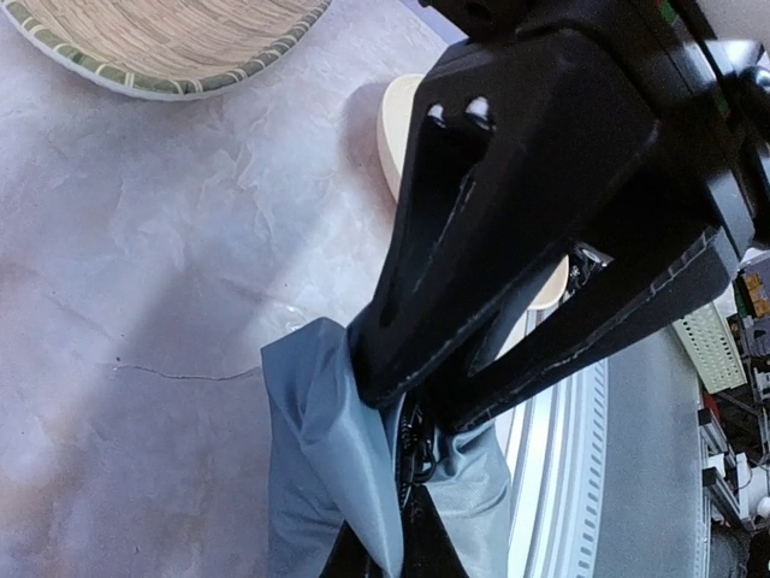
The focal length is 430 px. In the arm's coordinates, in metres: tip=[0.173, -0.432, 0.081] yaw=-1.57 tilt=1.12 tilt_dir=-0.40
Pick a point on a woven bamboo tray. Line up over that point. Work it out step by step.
Woven bamboo tray: pixel (146, 48)
Going straight down, the gripper lands at: (271, 502)
Gap right in the picture ≈ -0.110 m
Gap up in the picture ≈ 0.193 m
Picture right, in the arm's axes = (cos(yaw), sin(yaw)) = (cos(-1.57), sin(-1.57)) = (0.001, -1.000)
Picture up, in the arm's axes = (-sin(yaw), cos(yaw)) = (1.000, 0.001)
Move = gap right * picture right + gap up * picture up = -0.110 * (0.001, -1.000) + 0.193 * (1.000, 0.001) = (0.193, 0.110) m
New position = tip + move = (0.173, -0.432) + (0.193, 0.110) = (0.366, -0.322) m
Distance to move = sqrt(0.193^2 + 0.110^2) = 0.222 m
Already lined up (within 0.02 m)? 0.222 >= 0.02, so no
